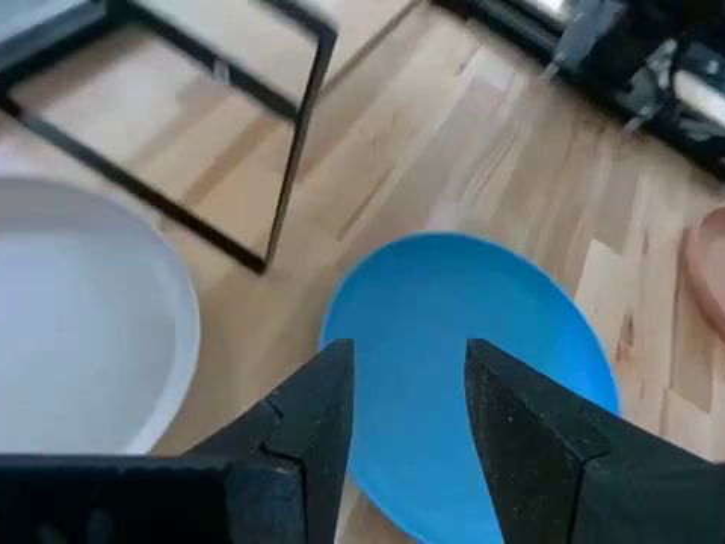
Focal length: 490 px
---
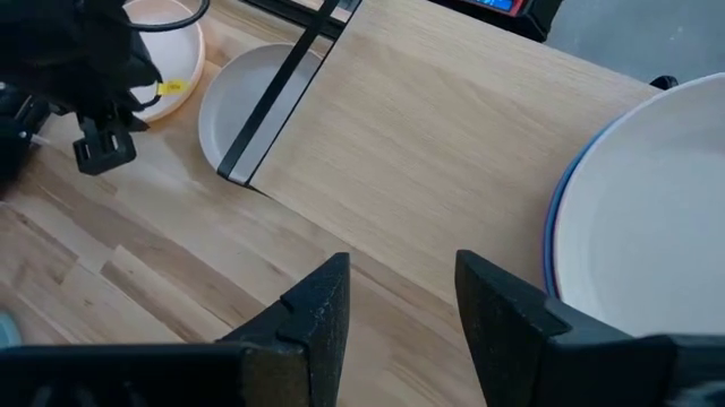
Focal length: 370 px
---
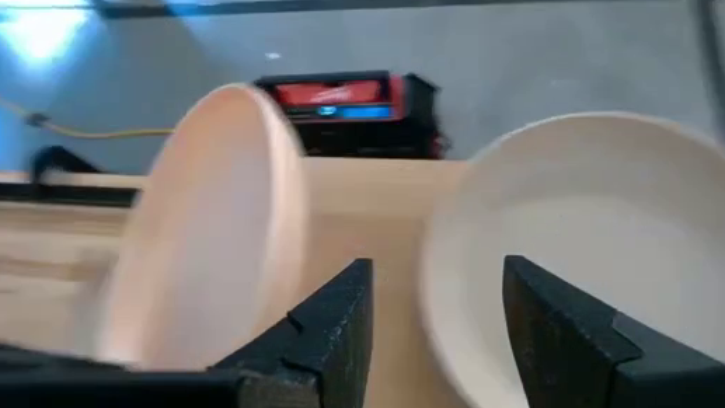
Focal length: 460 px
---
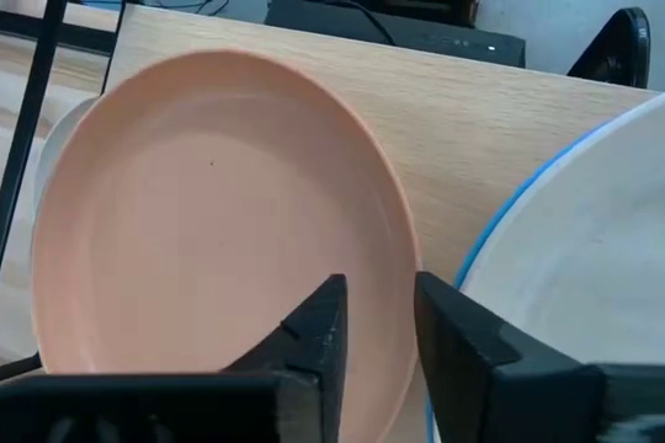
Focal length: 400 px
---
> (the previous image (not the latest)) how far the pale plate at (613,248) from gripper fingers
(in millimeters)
221
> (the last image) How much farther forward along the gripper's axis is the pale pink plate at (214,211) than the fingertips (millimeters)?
80
